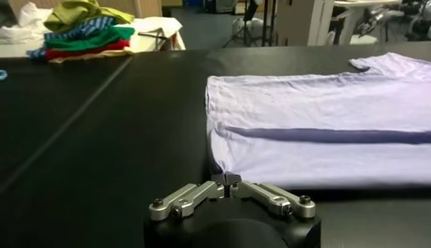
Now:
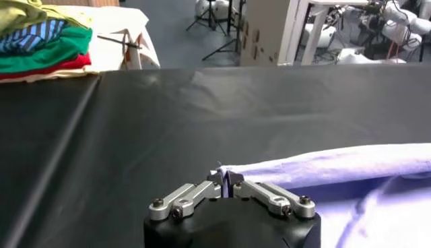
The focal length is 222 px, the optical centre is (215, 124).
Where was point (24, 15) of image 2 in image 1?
[86, 11]
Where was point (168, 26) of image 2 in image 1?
[206, 44]
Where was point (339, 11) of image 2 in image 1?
[376, 17]
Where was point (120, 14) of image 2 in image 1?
[158, 21]
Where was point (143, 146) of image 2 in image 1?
[158, 91]
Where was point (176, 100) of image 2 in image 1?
[190, 67]
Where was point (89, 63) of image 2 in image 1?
[128, 45]
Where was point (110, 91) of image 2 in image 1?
[140, 63]
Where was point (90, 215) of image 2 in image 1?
[113, 122]
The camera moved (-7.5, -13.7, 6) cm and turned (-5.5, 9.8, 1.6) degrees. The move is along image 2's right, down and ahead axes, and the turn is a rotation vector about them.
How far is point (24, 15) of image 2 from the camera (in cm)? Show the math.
Same point in image 1: (86, 11)
Lens distortion: small
Corrected for the turn = (86, 11) rotated by (5.5, -9.8, -1.6) degrees = (14, -30)
Parallax in y = -30 − 15 = -45 px
Pixels from centre = -30 − 124 = -154 px
Depth = (focal length × move down − pixels from centre × move ahead) / parallax = (222 × (-13.7) − (-154) × 6) / (-45) = (-3041.4 − (-924)) / (-45) = -2117.4 / (-45) = 47.1 cm
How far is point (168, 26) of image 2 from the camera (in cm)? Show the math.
Same point in image 1: (206, 44)
Lens distortion: small
Corrected for the turn = (206, 44) rotated by (5.5, -9.8, -1.6) degrees = (163, 18)
Parallax in y = 18 − 26 = -8 px, too small to triangulate
Depth by eye ≈ 317.0 cm
